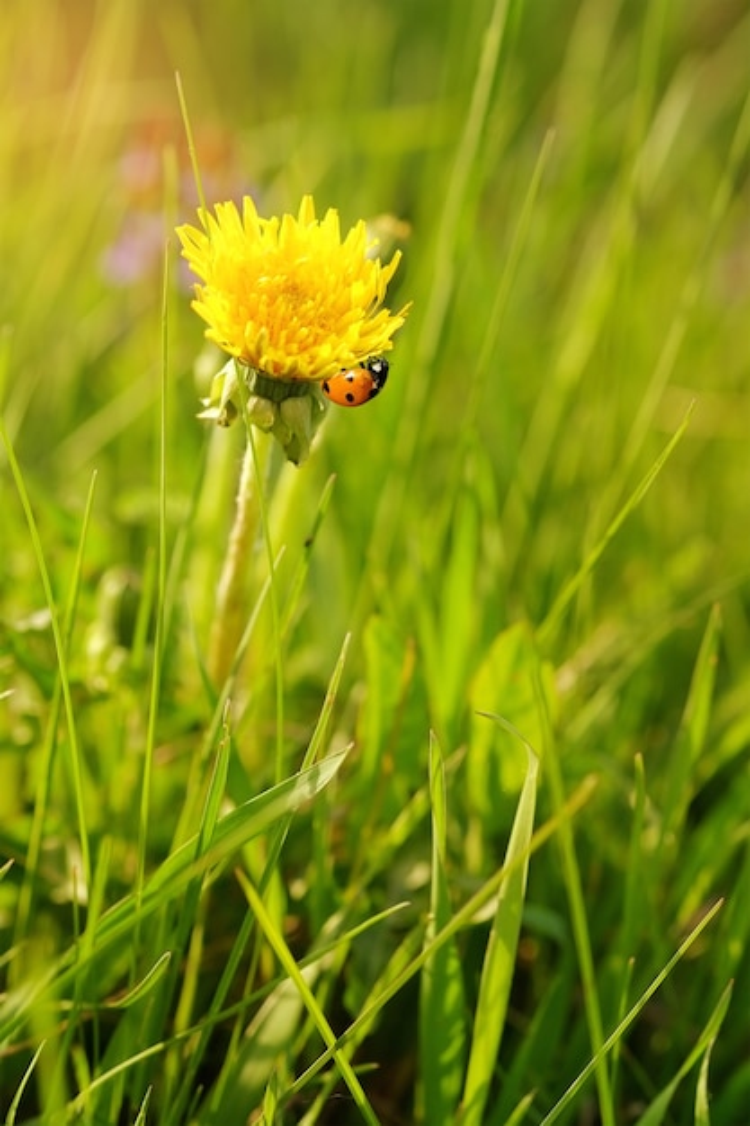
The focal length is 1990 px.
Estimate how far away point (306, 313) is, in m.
0.209
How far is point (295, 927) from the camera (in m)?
0.253
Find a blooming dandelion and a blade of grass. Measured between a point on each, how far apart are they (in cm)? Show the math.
Blooming dandelion: pixel (285, 348), depth ≈ 20.9 cm
Blade of grass: pixel (441, 977), depth ≈ 23.1 cm
Difference in the image plane ≈ 7.3 cm
Depth difference = 23.1 − 20.9 = 2.2 cm
Straight-line distance = √(difference in the image plane² + depth difference²) = √(7.3² + 2.2²) = 7.6 cm
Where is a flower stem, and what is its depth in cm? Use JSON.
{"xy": [234, 580], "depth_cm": 24.6}
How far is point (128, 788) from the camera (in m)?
0.260
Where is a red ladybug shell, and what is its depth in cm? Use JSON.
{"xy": [357, 384], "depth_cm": 22.0}
